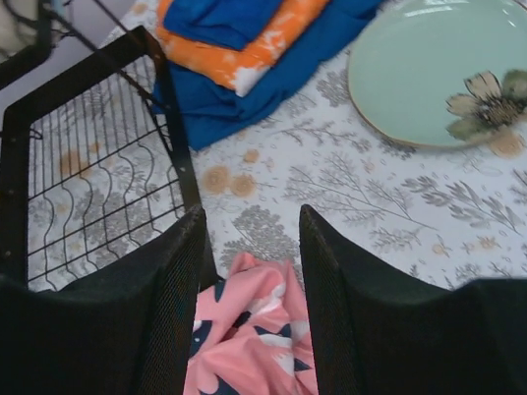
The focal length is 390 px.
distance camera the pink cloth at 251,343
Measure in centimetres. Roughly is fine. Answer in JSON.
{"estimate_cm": 32}
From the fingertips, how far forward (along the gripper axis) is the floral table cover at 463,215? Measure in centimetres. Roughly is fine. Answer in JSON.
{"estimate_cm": 12}
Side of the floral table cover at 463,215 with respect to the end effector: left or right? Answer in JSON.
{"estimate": "right"}
